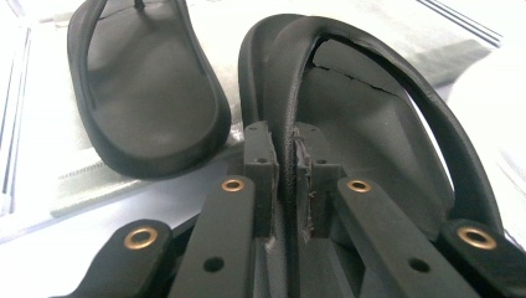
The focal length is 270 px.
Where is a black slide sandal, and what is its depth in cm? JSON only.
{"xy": [151, 102], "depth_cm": 18.1}
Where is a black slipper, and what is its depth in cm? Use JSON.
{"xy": [329, 80], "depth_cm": 19.8}
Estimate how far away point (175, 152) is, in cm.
15.3
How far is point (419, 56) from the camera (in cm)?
27.5
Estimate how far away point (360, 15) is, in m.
0.32
